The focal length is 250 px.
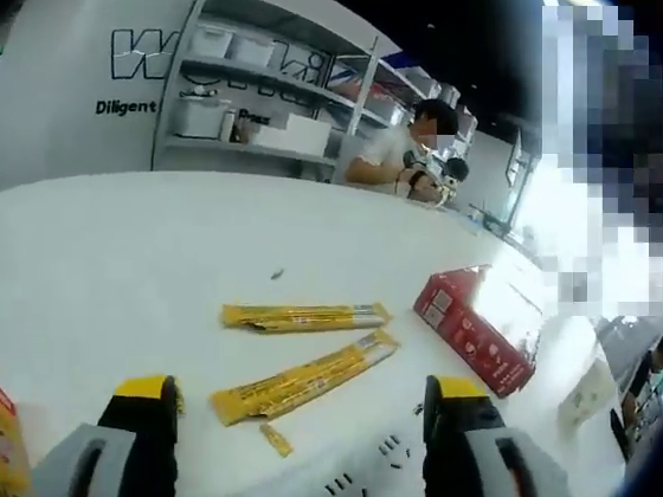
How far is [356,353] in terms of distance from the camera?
0.178 metres

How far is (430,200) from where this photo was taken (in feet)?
3.585

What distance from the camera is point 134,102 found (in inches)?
47.70

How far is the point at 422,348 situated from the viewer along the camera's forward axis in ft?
0.709

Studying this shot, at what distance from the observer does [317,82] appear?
2.159 meters

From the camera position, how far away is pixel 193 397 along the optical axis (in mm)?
107

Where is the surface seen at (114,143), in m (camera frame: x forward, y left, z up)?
(1.257, 1.646, 0.867)

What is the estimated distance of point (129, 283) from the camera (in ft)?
0.517

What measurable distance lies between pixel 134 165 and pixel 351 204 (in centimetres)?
190.5

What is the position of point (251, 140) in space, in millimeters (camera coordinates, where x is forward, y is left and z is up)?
(1590, 547, 775)

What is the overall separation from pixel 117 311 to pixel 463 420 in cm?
21.7

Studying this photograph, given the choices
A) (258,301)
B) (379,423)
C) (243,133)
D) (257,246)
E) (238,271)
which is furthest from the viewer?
(243,133)

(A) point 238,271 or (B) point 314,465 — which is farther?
(A) point 238,271

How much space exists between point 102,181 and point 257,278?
407mm

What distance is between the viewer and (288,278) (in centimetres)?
24.8

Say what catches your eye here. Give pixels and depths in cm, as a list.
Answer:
- coffee pouch (306, 376): 14.3 cm

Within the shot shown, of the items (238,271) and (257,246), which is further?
(257,246)

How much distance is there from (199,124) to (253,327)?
1606mm
